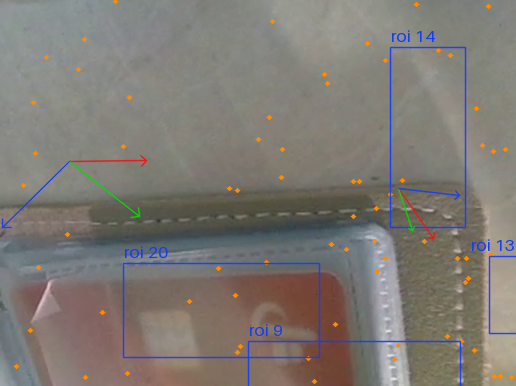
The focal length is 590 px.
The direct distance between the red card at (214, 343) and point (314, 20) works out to 4.9 cm.
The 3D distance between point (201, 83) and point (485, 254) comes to 4.6 cm.
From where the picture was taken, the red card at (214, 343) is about 8.9 cm away.
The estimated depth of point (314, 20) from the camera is 7.7 cm.
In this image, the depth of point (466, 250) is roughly 8.2 cm.
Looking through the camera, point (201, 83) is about 8.4 cm away.
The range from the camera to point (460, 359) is 8.8 cm.
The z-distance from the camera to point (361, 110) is 8.0 cm.
